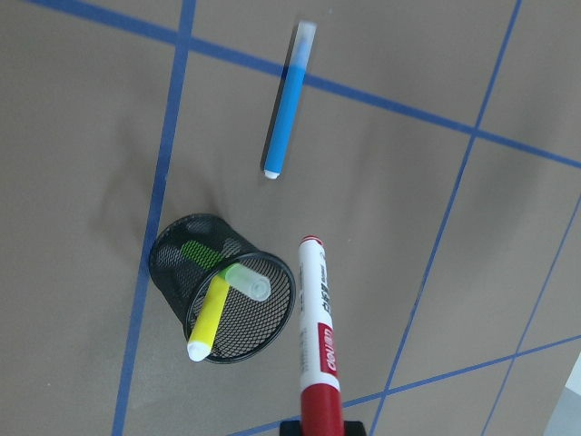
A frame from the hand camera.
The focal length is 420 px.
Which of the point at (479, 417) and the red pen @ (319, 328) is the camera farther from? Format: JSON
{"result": "point at (479, 417)"}
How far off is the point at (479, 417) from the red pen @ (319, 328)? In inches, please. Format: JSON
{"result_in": 33.6}
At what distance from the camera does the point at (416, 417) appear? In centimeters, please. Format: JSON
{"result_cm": 71.2}
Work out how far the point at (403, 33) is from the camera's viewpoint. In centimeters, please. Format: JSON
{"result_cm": 42.5}
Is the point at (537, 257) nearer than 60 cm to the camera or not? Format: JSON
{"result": false}
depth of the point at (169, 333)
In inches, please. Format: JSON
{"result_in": 15.4}
